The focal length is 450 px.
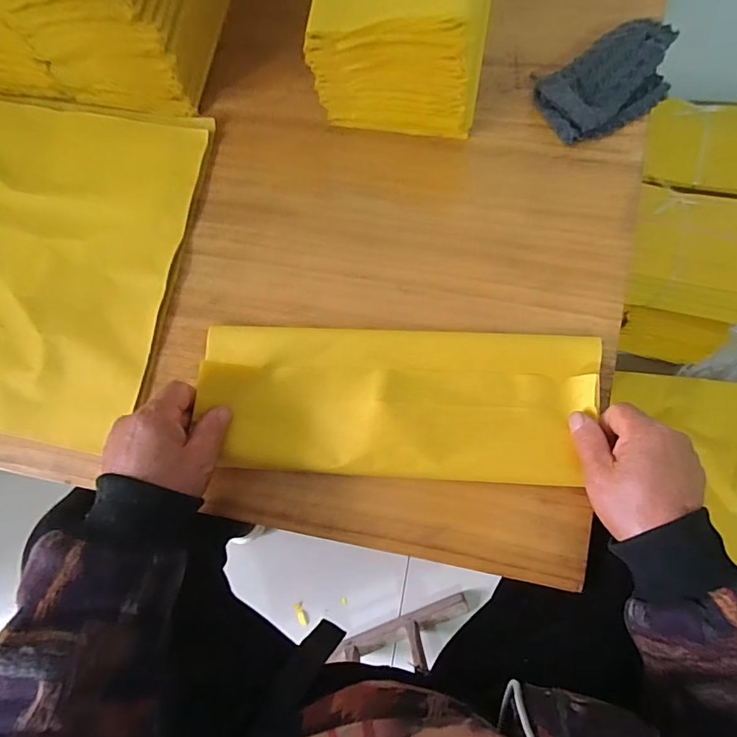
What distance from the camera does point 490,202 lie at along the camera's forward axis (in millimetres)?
404

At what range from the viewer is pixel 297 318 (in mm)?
403

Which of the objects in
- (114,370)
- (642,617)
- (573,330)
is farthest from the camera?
(114,370)

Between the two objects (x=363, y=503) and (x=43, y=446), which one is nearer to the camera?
(x=363, y=503)

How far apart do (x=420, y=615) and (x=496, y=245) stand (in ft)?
2.02

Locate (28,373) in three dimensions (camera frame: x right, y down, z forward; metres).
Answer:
(-0.280, 0.008, 0.407)

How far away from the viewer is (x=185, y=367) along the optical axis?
409 millimetres

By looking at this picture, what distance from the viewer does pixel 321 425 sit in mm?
354

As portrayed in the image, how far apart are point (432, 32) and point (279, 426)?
0.985ft

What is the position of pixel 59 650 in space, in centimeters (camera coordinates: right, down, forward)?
(-17.0, 15.8, 25.3)

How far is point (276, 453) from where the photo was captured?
34.9 centimetres

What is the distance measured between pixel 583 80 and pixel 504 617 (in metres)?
0.46

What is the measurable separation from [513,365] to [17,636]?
0.36 m

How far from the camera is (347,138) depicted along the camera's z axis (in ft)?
1.46

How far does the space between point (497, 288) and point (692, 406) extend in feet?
1.90

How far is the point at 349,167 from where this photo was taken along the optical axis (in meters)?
0.44

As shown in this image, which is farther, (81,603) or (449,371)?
(449,371)

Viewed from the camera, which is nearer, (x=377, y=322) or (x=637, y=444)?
(x=637, y=444)

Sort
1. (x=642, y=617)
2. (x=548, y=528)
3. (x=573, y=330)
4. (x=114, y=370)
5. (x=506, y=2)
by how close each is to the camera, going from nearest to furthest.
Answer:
(x=642, y=617) < (x=548, y=528) < (x=573, y=330) < (x=114, y=370) < (x=506, y=2)

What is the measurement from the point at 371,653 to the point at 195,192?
0.71 metres

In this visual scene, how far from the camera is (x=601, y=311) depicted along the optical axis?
36.0 centimetres

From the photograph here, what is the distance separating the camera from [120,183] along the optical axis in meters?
0.44

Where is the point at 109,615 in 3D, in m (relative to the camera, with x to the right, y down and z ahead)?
(-0.153, 0.149, 0.272)
